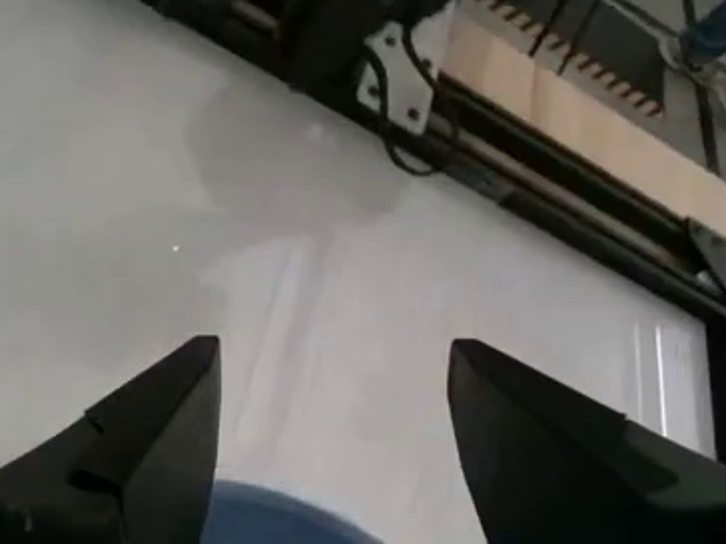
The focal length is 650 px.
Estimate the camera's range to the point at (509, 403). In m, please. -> Around 0.084 meters
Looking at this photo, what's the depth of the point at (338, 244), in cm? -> Around 40.9 centimeters
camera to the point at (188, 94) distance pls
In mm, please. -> Around 402 millimeters
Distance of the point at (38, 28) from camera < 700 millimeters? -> Yes
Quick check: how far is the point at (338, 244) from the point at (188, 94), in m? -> Around 0.137 meters
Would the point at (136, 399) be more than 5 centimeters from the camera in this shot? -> Yes
